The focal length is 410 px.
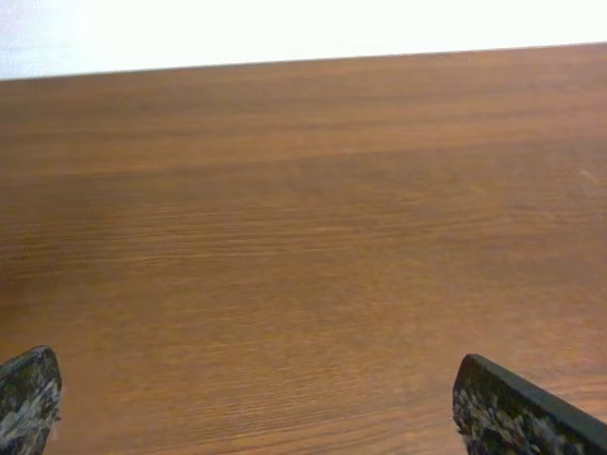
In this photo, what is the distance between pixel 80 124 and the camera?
0.416m

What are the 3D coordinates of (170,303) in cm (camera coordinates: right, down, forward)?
(-11.0, 6.3, 32.8)

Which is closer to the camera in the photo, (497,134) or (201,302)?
(201,302)

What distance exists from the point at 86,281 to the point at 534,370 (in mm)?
365

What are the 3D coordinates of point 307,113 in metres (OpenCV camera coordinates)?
(0.004, -0.124, 0.448)

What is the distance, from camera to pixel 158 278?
0.338m

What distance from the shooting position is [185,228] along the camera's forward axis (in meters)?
0.365

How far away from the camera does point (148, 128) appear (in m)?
0.420

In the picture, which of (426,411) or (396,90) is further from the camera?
(396,90)

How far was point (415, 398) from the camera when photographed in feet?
1.018

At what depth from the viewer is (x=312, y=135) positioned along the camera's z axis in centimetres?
43.2

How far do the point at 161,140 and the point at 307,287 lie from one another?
8.49 inches

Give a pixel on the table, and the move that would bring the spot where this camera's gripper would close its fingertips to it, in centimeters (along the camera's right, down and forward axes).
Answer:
[264, 228], offset (-2.6, -3.3, 27.7)

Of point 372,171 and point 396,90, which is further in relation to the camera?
point 396,90

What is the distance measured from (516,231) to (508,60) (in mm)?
247

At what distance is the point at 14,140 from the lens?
15.68 inches

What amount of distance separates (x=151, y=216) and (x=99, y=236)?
0.049 metres

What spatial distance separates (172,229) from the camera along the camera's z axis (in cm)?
36.3
